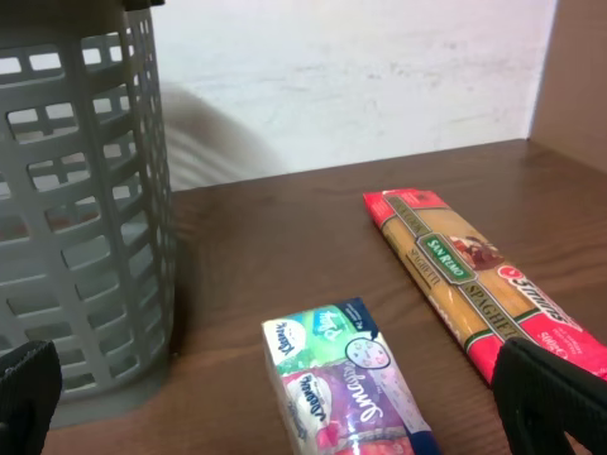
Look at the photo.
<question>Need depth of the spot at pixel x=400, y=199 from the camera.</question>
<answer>approximately 47.8 cm</answer>
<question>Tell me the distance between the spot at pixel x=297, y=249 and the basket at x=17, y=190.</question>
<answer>approximately 31.0 cm</answer>
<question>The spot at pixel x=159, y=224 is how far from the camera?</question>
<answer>approximately 26.4 cm</answer>
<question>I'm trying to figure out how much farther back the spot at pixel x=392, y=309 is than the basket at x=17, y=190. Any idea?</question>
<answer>approximately 19.7 cm</answer>
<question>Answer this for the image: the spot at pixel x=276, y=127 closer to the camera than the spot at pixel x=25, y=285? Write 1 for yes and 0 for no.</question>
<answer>0</answer>
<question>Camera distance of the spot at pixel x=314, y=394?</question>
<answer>approximately 22.1 cm</answer>
